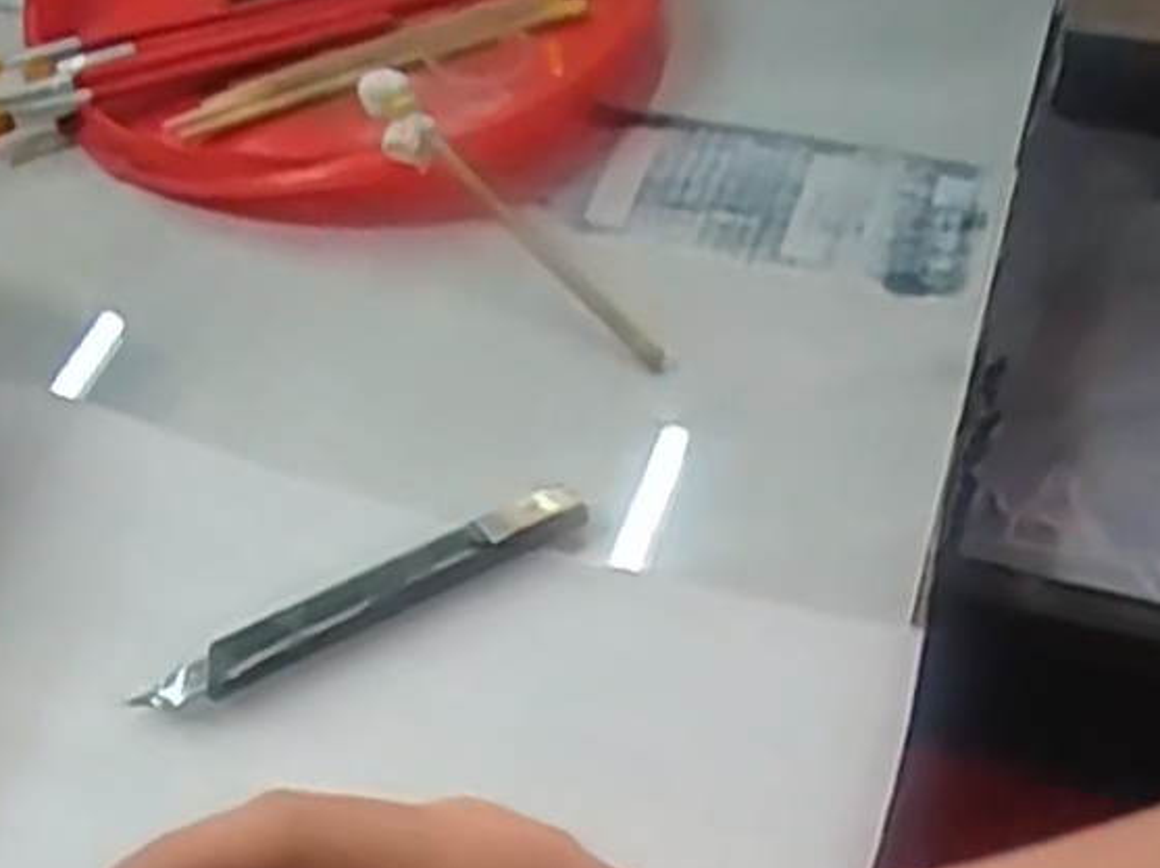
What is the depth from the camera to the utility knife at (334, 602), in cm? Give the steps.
Opposite edges: (135, 707), (577, 499)
Physical size across the line of sight ~ 13.6 cm
Size in pixels = sqrt((577 - 135)**2 + (707 - 499)**2) = 488 px
Focal length ~ 1560 px
Depth = focal length * physical size / size in pixels = 1560 * 13.6 / 488 = 43.5 cm
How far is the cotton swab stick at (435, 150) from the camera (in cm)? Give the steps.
Opposite edges: (366, 72), (650, 373)
Physical size across the line of sight ~ 14.1 cm
Size in pixels = sqrt((650 - 366)**2 + (373 - 72)**2) = 414 px
Depth = focal length * physical size / size in pixels = 1560 * 14.1 / 414 = 53.1 cm
